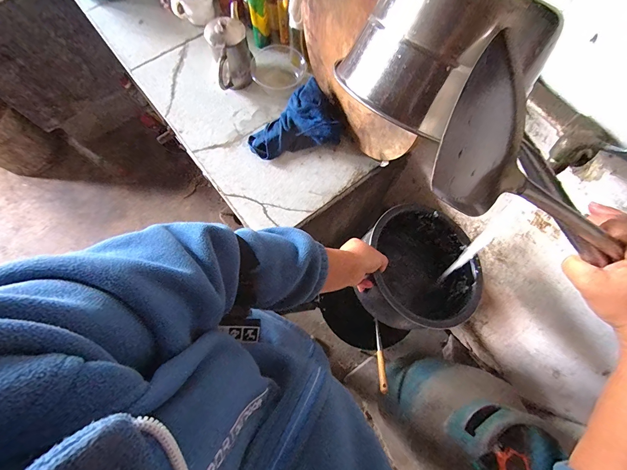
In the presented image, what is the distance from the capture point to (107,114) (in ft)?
4.86

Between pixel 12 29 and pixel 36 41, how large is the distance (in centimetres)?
7.7

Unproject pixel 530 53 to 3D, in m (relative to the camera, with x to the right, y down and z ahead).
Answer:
(0.141, -0.118, 0.200)

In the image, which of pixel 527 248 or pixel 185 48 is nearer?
pixel 527 248

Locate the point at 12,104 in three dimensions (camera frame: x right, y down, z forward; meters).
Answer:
(-1.234, -0.535, 1.260)

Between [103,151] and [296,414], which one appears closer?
[296,414]

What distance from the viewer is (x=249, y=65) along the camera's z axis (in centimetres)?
74.6

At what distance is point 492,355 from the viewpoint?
3.601 feet

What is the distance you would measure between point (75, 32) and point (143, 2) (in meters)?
0.54

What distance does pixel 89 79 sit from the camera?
4.379 feet

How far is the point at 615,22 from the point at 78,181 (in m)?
2.00

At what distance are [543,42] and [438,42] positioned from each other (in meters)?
0.07

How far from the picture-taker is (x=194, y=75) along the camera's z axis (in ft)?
2.67

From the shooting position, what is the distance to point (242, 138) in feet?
2.48

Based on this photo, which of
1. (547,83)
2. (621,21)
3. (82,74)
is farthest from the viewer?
(82,74)

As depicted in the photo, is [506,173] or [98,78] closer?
[506,173]

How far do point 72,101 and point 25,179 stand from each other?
544mm

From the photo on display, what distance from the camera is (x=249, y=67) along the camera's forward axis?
0.75 metres

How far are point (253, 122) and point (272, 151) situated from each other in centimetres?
10.8

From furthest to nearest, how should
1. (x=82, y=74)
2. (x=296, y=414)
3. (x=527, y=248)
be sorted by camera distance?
1. (x=82, y=74)
2. (x=527, y=248)
3. (x=296, y=414)

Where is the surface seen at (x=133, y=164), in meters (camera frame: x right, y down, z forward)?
(-0.939, -0.367, 1.606)

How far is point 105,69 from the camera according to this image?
1331mm

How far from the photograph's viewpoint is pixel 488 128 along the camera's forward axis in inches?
7.85
